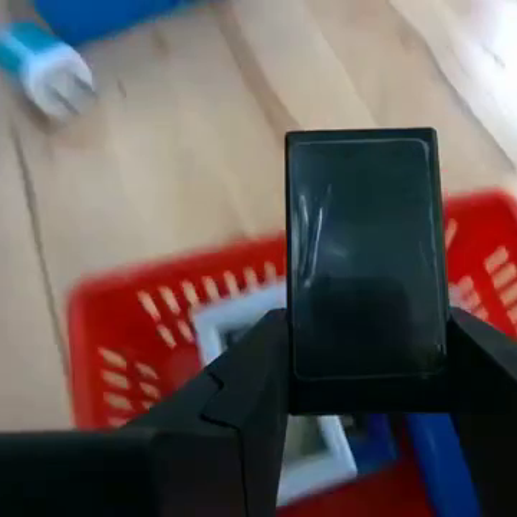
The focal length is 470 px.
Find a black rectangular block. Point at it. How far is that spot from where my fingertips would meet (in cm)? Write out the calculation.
Where the fingertips would meet: at (375, 333), depth ~ 10.9 cm
Black rectangular block: at (362, 216), depth ~ 9.7 cm
Forward = object depth - fingertip depth = 9.7 - 10.9 = -1.2 cm
Right of the fingertips ~ -0.4 cm
Down from the fingertips ~ -2.6 cm
Distance = sqrt(forward**2 + right**2 + down**2) = sqrt((-1.2)**2 + (-0.4)**2 + (-2.6)**2) = 2.9 cm
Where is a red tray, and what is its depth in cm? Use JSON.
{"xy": [147, 338], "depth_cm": 16.5}
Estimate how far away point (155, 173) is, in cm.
23.0
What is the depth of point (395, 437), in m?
0.177
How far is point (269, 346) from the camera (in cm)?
8.4
